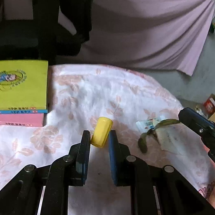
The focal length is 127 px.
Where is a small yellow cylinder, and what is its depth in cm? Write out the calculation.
Location: (101, 135)
Endpoints: (96, 147), (106, 117)
Size in pixels = √((106 − 96)² + (147 − 117)²) = 32 px
True size ≈ 3.1 cm
Depth = focal length × true size ÷ size in pixels = 127 × 3.1 ÷ 32 = 12.3 cm
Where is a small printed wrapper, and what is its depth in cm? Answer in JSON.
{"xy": [147, 124], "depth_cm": 19.9}
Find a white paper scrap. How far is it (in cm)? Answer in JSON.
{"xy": [169, 140], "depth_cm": 17.9}
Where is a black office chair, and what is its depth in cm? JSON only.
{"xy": [56, 24], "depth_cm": 29.9}
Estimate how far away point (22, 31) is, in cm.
38.5
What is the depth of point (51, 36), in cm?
31.7
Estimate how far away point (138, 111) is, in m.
0.217
